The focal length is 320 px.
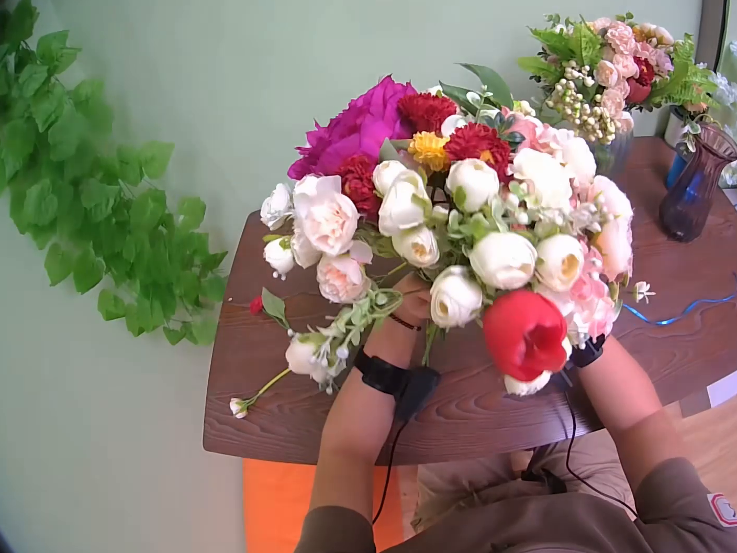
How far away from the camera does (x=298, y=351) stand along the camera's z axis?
0.193 m

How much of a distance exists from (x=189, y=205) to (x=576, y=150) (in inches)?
29.39

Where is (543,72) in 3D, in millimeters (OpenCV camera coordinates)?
(218, -271, 314)

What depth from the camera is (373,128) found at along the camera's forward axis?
0.206 m

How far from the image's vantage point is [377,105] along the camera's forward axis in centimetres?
20.5

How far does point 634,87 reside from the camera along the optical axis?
0.826 feet

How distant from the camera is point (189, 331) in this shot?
723mm

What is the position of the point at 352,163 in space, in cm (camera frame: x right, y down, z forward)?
(-1.2, -7.1, 19.6)

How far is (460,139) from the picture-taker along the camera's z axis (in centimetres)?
16.0

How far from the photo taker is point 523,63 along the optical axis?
30.1 centimetres

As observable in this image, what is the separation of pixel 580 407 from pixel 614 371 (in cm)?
9.0

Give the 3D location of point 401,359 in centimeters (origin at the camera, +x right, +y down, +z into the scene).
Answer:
(3.7, 9.8, 37.1)

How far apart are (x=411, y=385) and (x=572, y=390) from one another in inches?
7.73

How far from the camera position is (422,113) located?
0.619ft

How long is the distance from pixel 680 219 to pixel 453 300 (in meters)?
0.567

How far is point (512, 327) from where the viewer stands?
116 mm
